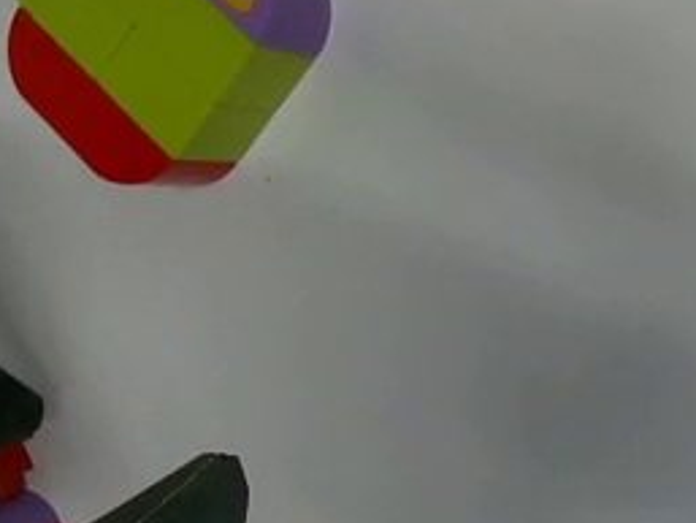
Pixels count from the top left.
Depth reading at the spot at pixel (66,231)?
346 mm
Checking: how far is the spot at pixel (174,388) from my camera right now?
332 mm
Find the distance between the spot at pixel (326,12) and the camera.
298 mm
Can you tell how far the spot at pixel (369,318) is from the camera?
302 mm
how far away is the spot at pixel (52,107) from the camera in this shot
306 mm
